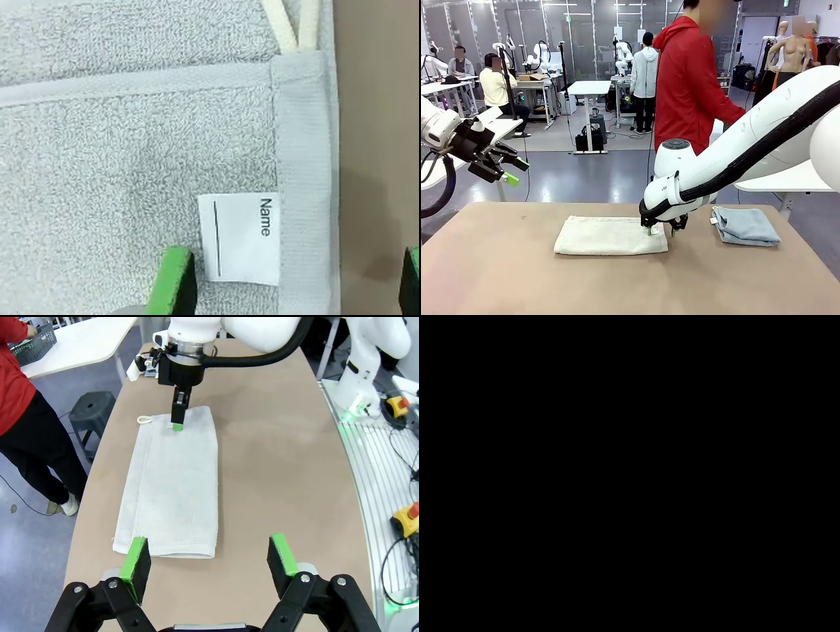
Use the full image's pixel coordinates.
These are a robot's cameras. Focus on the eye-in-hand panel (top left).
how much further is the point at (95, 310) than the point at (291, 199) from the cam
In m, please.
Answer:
0.038
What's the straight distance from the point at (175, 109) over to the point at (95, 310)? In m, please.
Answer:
0.091
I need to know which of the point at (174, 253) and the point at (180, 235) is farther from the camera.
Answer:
point at (180, 235)
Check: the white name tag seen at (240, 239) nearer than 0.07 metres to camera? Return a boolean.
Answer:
false
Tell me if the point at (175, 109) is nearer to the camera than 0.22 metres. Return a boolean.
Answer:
true
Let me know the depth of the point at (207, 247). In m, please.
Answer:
0.158
